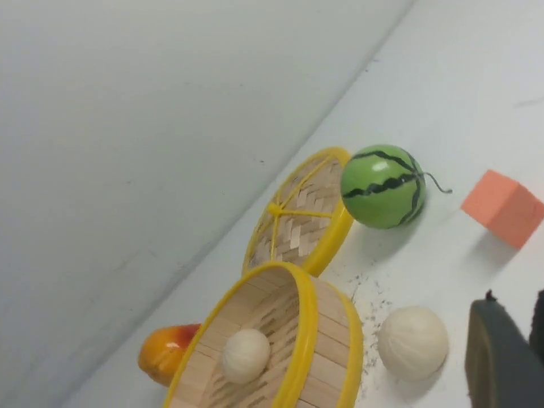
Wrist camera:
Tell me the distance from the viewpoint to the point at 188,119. roughly 77.3cm
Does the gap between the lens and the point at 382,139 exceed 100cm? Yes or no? no
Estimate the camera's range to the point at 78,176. roughly 79.8cm
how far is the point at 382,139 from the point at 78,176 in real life roughly 46.2cm
